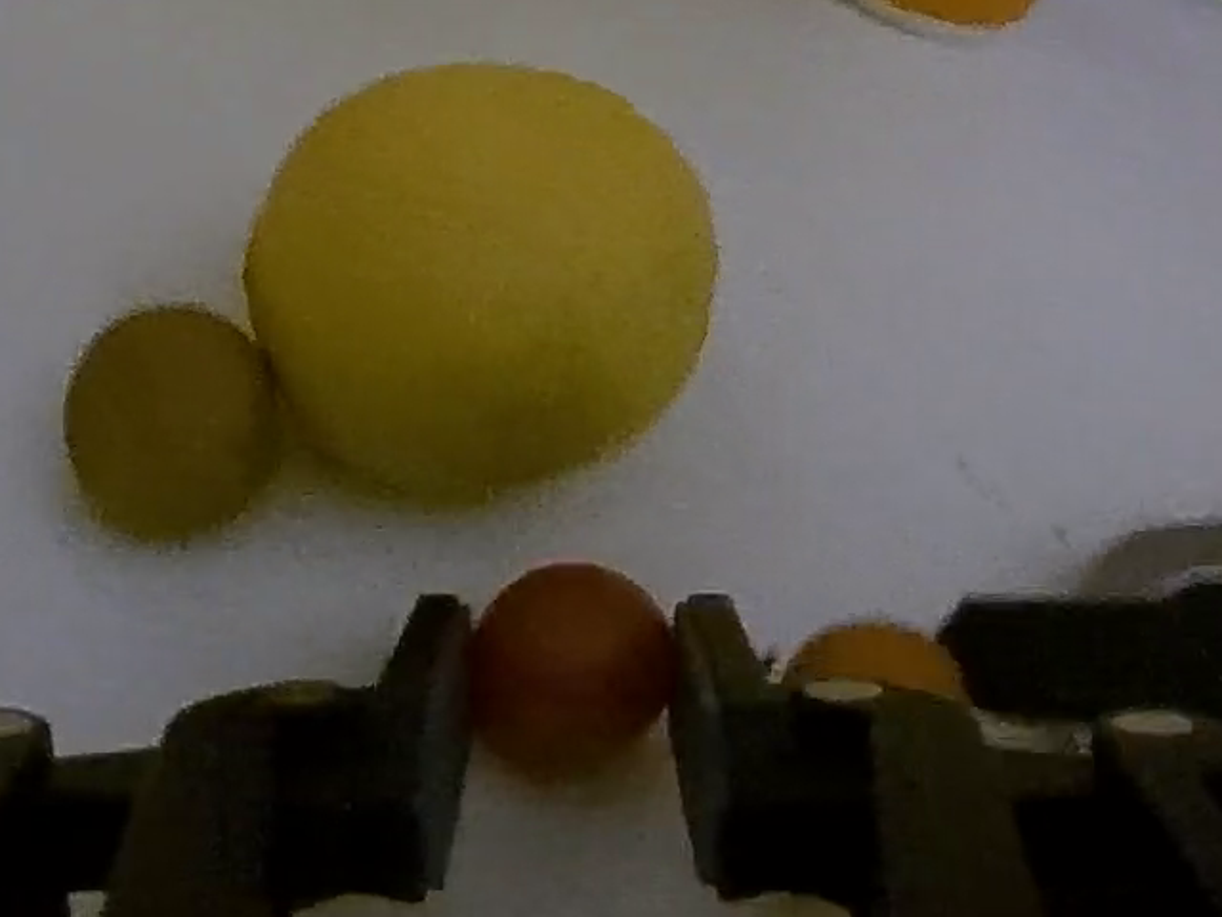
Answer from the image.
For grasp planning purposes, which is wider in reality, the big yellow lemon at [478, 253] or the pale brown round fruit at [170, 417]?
the big yellow lemon
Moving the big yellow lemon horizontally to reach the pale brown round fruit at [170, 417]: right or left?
left
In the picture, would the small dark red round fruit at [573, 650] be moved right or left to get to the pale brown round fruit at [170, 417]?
left
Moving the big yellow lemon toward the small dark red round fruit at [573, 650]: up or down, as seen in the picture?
down
